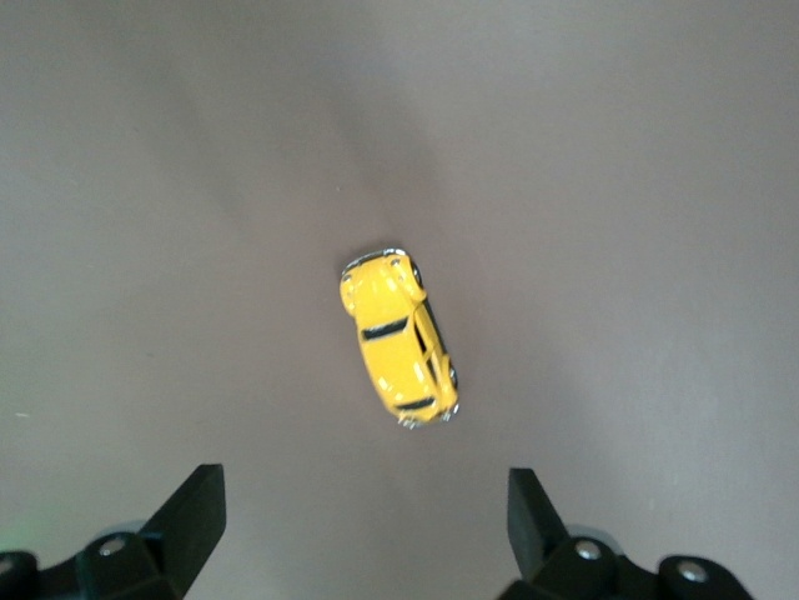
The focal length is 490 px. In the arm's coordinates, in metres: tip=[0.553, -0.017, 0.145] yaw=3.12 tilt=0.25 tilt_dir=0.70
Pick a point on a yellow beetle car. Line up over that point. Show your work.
Yellow beetle car: at (406, 356)
Spot straight below the gripper: (419, 351)
Offset right in the picture ~ -0.007 m
Offset up in the picture ~ -0.003 m
Picture right, in the arm's axes = (cos(yaw), sin(yaw)) = (cos(3.12), sin(3.12)) = (-1.000, 0.022)
Picture up, in the arm's axes = (-sin(yaw), cos(yaw)) = (-0.022, -1.000)
Move = offset right * picture right + offset up * picture up = -0.007 * (-1.000, 0.022) + (-0.003) * (-0.022, -1.000) = (0.007, 0.003) m
Target = tip + move = (0.553, -0.017) + (0.007, 0.003) = (0.560, -0.014) m
Distance to move = sqrt(0.007**2 + 0.003**2) = 0.008 m
Lined up already (within 0.02 m)? 0.008 < 0.02, so yes
